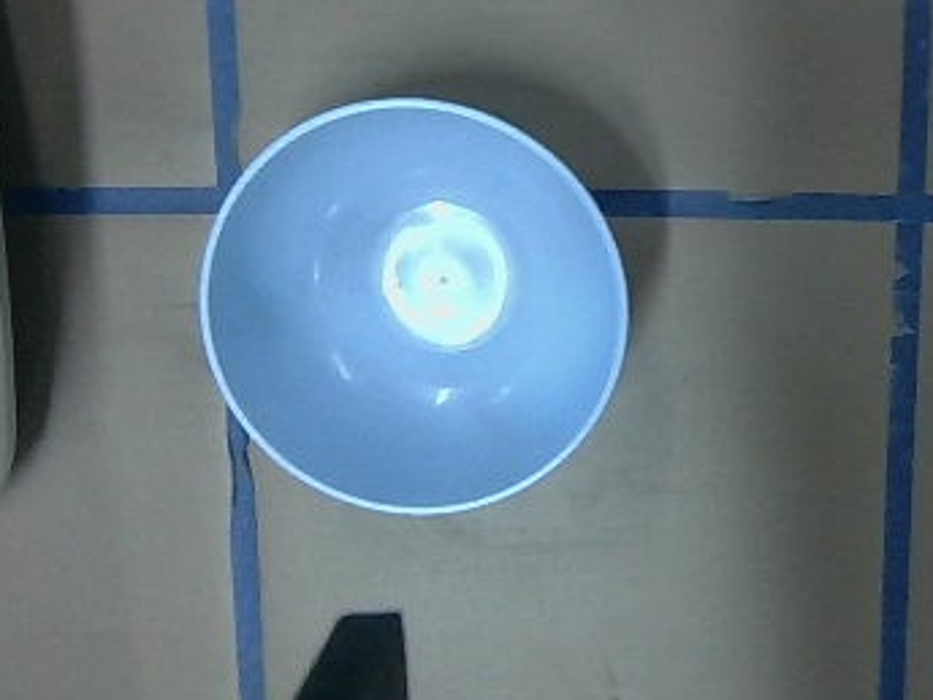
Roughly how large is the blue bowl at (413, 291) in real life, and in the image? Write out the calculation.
Real span ~ 13.8 cm
Edges: (262, 155), (565, 458)
Span in the image = sqrt((565 - 262)**2 + (458 - 155)**2) = 429 px
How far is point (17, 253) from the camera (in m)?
0.46
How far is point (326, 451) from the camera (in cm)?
42.6
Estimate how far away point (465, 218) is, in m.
0.45
